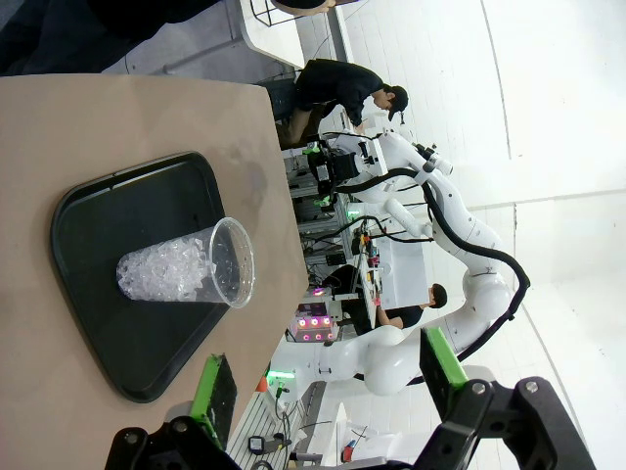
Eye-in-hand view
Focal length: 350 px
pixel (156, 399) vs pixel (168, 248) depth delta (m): 0.06
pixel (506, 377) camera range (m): 2.93
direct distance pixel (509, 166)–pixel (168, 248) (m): 4.14
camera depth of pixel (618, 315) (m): 2.92
